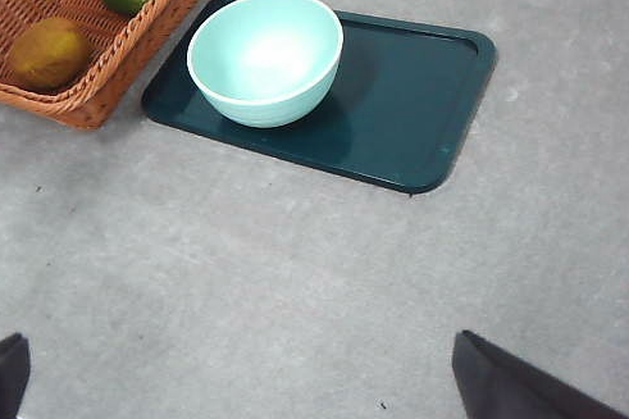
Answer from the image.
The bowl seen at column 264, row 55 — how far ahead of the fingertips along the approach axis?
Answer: 40.4 cm
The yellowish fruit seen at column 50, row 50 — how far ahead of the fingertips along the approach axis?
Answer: 41.4 cm
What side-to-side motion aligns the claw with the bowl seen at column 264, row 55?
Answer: right: 2.0 cm
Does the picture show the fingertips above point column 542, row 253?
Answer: no
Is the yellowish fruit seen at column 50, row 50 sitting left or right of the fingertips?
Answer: left
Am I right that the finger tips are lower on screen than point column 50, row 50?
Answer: yes
